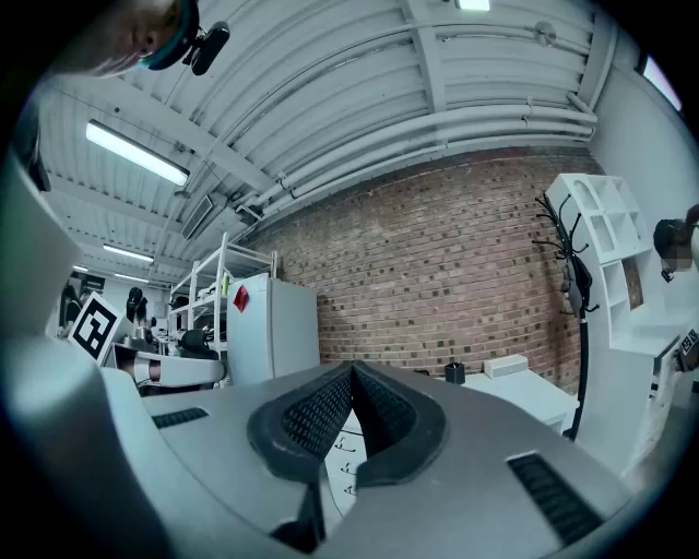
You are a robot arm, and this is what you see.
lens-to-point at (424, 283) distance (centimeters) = 115
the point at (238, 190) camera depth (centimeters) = 176
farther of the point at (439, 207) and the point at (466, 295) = point at (439, 207)
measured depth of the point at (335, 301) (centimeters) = 141
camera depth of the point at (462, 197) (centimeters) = 113
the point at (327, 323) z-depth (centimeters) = 141
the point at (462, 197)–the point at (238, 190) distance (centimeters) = 254
